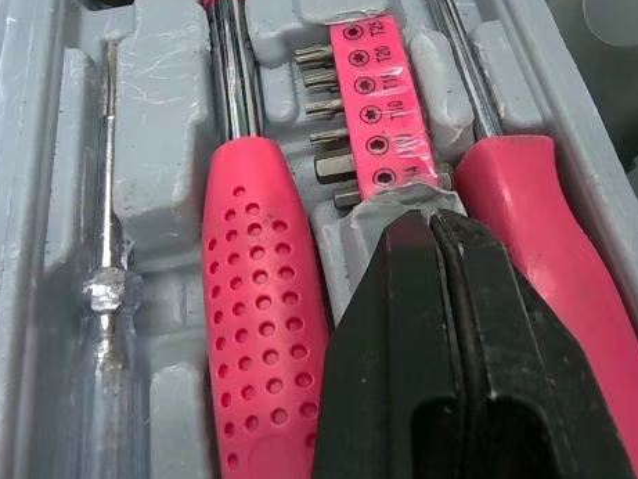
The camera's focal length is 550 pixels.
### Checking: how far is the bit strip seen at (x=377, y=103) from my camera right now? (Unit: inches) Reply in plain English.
The range from the camera to the bit strip seen at (x=377, y=103) is 4.6 inches.

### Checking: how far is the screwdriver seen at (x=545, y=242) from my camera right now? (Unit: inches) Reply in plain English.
The range from the camera to the screwdriver seen at (x=545, y=242) is 3.9 inches.

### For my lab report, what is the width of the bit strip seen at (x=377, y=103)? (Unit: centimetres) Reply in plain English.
The estimated width of the bit strip seen at (x=377, y=103) is 1.6 centimetres.

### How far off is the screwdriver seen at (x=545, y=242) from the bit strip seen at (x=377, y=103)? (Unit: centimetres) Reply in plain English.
The real-world distance between the bit strip seen at (x=377, y=103) and the screwdriver seen at (x=545, y=242) is approximately 4.5 centimetres.

